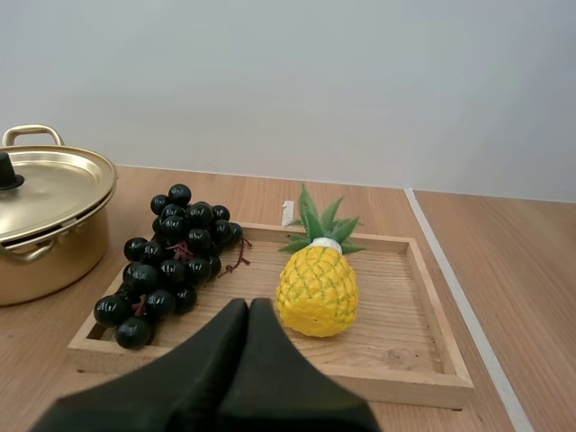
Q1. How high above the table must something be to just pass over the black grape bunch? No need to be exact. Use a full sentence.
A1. The top of the black grape bunch is 62 millimeters above the table.

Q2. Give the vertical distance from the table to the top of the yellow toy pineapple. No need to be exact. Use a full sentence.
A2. The top of the yellow toy pineapple is 66 millimeters above the table.

